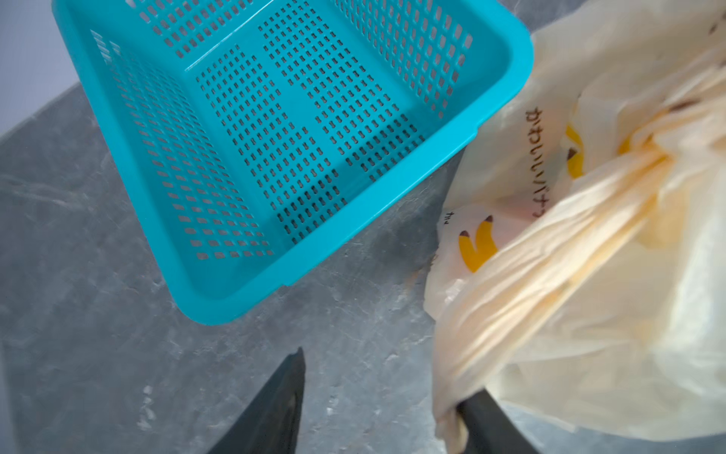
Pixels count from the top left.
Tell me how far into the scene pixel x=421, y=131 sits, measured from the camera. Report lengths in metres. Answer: 0.262 metres
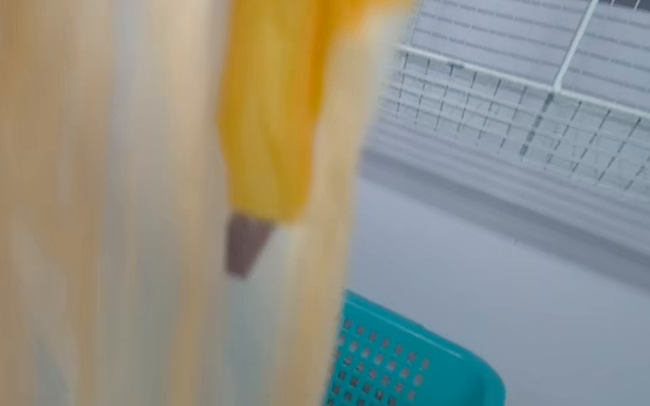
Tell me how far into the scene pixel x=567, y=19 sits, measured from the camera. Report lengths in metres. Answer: 0.500 metres
